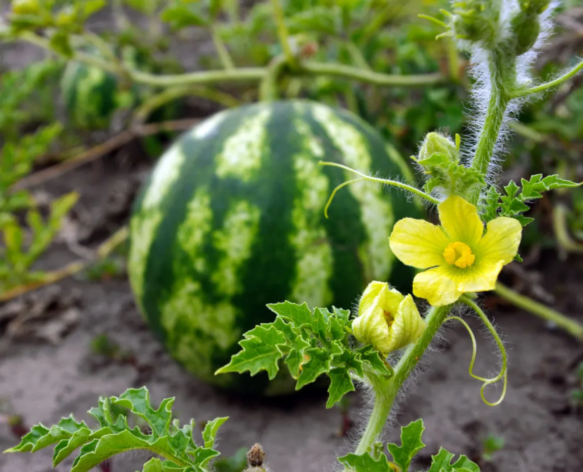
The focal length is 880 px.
[request] Tell me the distance between the camera and the dried twig at (103, 150).
Options: 3089 mm | 711 mm | 1483 mm | 341 mm
[reply] 711 mm
[request] What's the camera's distance to the point at (180, 297)?
Options: 457 mm | 226 mm
[reply] 457 mm
[request] camera to the lobed leaf at (306, 348) distance pls
Options: 296 mm | 909 mm | 430 mm | 625 mm
[reply] 296 mm
[request] Going by depth from the camera, is the point at (46, 333) the nearer one relative to the point at (154, 272)?
Options: Yes | No
[reply] No
[request] I'd like to know the distance between the point at (180, 297) and the dried twig at (103, 150).
Options: 290 mm | 601 mm | 1246 mm | 140 mm
[reply] 290 mm
